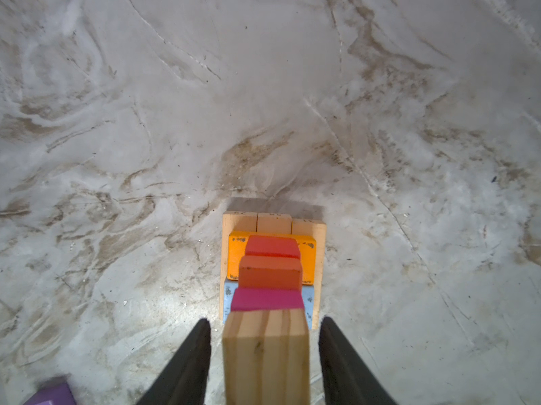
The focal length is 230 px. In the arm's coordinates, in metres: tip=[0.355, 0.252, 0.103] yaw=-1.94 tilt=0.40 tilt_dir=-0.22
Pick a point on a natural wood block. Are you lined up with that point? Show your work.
Natural wood block: at (264, 341)
Going straight down, the gripper lands at: (263, 330)
Gap right in the image: about 0.002 m
Gap up in the image: about 0.008 m, after correcting for the viewing angle (in raw pixels, the point is below the landing spot)
Image right, in the arm's axes = (cos(yaw), sin(yaw)) = (cos(-1.94), sin(-1.94)) = (-0.361, -0.933)
Image up, in the arm's axes = (-sin(yaw), cos(yaw)) = (0.933, -0.361)
Move = gap right * image right + gap up * image up = 0.002 * (-0.361, -0.933) + 0.008 * (0.933, -0.361) = (0.007, -0.005) m
New position = tip + move = (0.355, 0.252) + (0.007, -0.005) = (0.362, 0.247) m
Length of the move = sqrt(0.007^2 + (-0.005)^2) = 0.009 m
Lined up (within 0.02 m)? 0.009 < 0.02, so yes
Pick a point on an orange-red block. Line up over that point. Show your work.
Orange-red block: at (260, 248)
Going straight down, the gripper lands at: (263, 330)
Gap right in the image: about -0.003 m
Gap up in the image: about 0.024 m
Image right, in the arm's axes = (cos(yaw), sin(yaw)) = (cos(-1.94), sin(-1.94)) = (-0.361, -0.933)
Image up, in the arm's axes = (-sin(yaw), cos(yaw)) = (0.933, -0.361)
Move = gap right * image right + gap up * image up = -0.003 * (-0.361, -0.933) + 0.024 * (0.933, -0.361) = (0.023, -0.006) m
New position = tip + move = (0.355, 0.252) + (0.023, -0.006) = (0.378, 0.246) m
Length of the move = sqrt(0.023^2 + (-0.006)^2) = 0.024 m
Already lined up (within 0.02 m)? 0.024 >= 0.02, so no
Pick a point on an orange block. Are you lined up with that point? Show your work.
Orange block: at (264, 272)
Going straight down, the gripper lands at: (263, 330)
Gap right in the image: about 0.000 m
Gap up in the image: about 0.019 m
Image right, in the arm's axes = (cos(yaw), sin(yaw)) = (cos(-1.94), sin(-1.94)) = (-0.361, -0.933)
Image up, in the arm's axes = (-sin(yaw), cos(yaw)) = (0.933, -0.361)
Move = gap right * image right + gap up * image up = 0.000 * (-0.361, -0.933) + 0.019 * (0.933, -0.361) = (0.018, -0.007) m
New position = tip + move = (0.355, 0.252) + (0.018, -0.007) = (0.373, 0.245) m
Length of the move = sqrt(0.018^2 + (-0.007)^2) = 0.019 m
Lined up (within 0.02 m)? 0.019 < 0.02, so yes
